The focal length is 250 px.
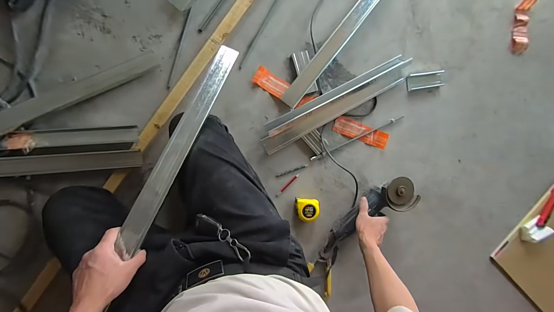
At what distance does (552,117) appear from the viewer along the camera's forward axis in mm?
855

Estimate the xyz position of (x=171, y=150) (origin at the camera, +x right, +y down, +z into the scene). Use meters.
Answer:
(-0.227, -0.013, 0.537)

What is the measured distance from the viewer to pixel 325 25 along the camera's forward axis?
2.398 feet

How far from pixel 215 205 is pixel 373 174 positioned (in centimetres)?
54.1

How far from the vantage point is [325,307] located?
435 mm

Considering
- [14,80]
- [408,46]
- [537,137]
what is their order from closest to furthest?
[14,80]
[408,46]
[537,137]

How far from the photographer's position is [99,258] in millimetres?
430

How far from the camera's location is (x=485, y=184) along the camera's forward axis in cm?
86.0

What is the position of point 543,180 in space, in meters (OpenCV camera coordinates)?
(0.945, 0.087, 0.882)

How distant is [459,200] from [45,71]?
1.297 metres

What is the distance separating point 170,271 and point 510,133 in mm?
1112

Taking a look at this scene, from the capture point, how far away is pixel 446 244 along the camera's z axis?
2.859 ft

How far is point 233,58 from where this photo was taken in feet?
2.067

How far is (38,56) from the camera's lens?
0.640m

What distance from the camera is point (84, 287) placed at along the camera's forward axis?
0.411 meters

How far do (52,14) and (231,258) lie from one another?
756 millimetres

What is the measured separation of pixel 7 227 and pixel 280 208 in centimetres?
71.9

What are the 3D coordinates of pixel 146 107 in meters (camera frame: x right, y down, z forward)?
(-0.357, -0.133, 0.683)

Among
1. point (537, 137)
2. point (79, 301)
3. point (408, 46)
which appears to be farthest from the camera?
point (537, 137)

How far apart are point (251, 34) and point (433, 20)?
58.0cm

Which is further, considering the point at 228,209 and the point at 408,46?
the point at 408,46

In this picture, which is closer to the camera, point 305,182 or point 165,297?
point 165,297

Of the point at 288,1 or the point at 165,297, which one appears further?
the point at 288,1
